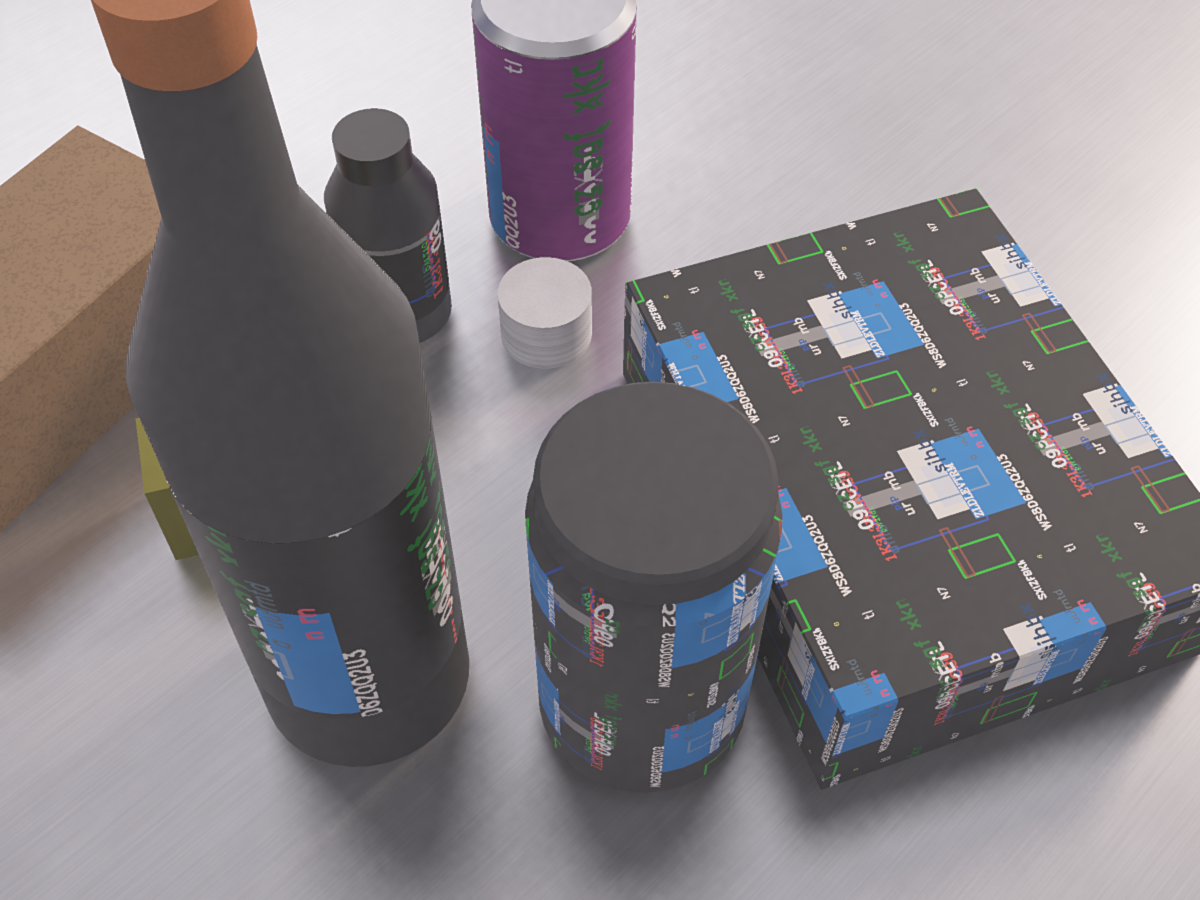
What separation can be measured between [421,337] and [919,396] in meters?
0.217

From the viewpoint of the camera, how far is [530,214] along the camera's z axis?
24.17 inches

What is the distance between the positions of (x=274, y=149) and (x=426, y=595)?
17.0cm

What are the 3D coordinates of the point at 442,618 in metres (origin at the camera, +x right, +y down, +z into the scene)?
(-0.051, 0.055, 0.458)

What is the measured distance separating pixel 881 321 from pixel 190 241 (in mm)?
302

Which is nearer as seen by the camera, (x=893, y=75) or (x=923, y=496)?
(x=923, y=496)

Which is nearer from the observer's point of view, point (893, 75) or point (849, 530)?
point (849, 530)

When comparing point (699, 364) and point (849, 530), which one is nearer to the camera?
point (849, 530)

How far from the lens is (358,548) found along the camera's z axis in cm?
38.9

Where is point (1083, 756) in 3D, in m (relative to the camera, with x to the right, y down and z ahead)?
(0.172, 0.109, 0.502)

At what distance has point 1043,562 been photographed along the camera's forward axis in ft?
1.574

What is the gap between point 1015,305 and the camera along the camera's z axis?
0.547 meters

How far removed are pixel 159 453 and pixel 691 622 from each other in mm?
150

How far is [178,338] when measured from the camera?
33.4 cm

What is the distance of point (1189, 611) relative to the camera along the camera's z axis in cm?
48.1

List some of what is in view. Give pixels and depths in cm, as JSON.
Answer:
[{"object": "box", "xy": [932, 479], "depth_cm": 49.9}, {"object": "can", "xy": [557, 121], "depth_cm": 56.8}]

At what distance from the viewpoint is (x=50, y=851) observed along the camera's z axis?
18.93 inches

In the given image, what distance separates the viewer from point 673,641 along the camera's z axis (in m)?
0.398
